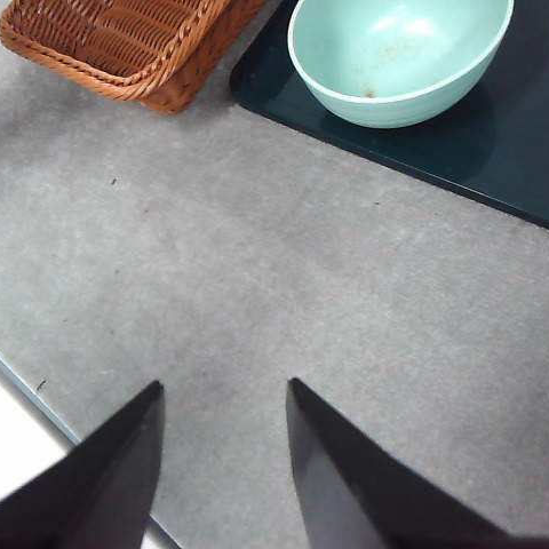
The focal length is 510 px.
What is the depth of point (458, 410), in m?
0.259
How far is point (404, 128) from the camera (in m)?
0.323
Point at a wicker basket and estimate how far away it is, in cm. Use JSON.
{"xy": [126, 60], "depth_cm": 42.9}
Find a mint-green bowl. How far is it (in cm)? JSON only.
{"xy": [386, 63], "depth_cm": 34.5}
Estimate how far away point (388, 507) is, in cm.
7.2
